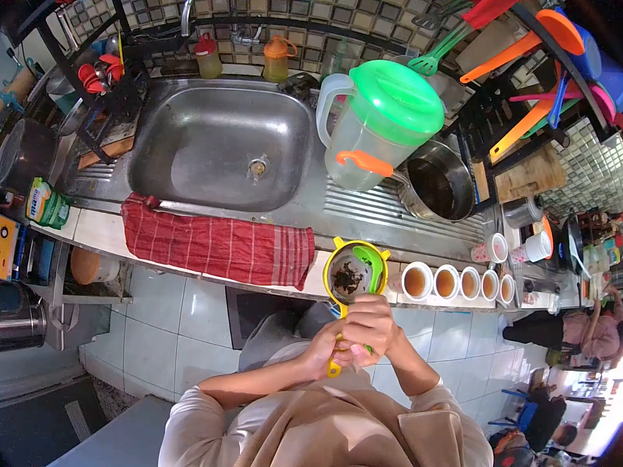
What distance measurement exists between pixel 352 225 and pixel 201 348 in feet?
3.746

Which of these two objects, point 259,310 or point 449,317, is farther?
point 449,317

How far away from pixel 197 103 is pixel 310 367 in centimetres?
76.0

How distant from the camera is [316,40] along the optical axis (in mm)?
476

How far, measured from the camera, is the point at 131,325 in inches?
43.53

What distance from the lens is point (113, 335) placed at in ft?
3.481

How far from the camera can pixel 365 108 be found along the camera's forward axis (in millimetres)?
305

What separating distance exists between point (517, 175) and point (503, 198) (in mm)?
74

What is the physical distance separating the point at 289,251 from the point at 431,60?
418 mm

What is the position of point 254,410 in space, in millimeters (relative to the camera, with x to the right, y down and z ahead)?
(-65, 208, 220)

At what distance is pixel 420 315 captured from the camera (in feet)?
4.665

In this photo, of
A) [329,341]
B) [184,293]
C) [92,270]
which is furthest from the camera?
[184,293]

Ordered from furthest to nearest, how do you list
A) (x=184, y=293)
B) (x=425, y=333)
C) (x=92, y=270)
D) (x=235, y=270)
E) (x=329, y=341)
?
(x=425, y=333) → (x=184, y=293) → (x=92, y=270) → (x=235, y=270) → (x=329, y=341)

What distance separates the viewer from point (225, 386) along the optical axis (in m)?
0.304

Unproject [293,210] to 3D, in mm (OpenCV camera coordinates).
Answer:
(-37, -48, 501)

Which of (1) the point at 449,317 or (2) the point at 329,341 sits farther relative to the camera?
(1) the point at 449,317

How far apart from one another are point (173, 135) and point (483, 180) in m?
0.860

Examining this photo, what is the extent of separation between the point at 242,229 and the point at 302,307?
81.9 centimetres

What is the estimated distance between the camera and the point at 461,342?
1.404m

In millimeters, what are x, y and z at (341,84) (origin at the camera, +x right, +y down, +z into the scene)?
(45, -212, 291)

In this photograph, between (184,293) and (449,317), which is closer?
(184,293)

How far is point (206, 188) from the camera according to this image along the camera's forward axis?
599mm

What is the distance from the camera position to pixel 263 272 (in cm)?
44.0
